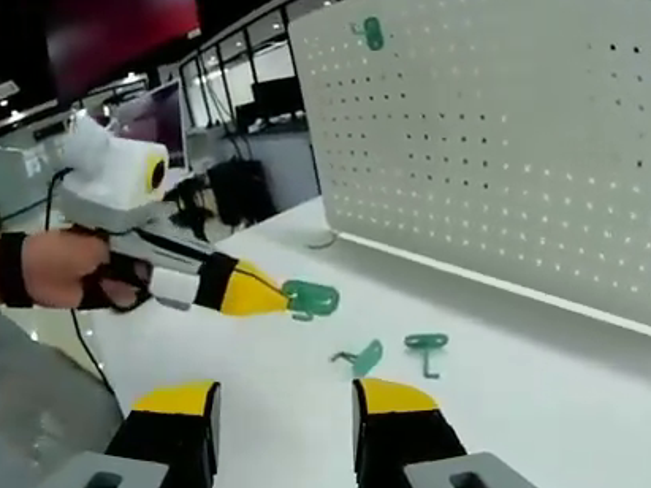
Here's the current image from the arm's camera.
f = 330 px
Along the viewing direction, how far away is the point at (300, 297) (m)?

The point at (300, 297) appears at a camera distance of 0.243 meters.

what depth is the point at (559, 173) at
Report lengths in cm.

From the viewpoint of this photo, the point at (559, 173) is 27.5 centimeters away.

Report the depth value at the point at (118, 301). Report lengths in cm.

The point at (118, 301) sits 22.6 centimeters from the camera.

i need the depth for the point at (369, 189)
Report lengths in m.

The distance between the lens and the point at (369, 189) is 0.490 meters.

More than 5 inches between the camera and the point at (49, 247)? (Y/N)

Y.

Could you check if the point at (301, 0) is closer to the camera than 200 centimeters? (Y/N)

N.

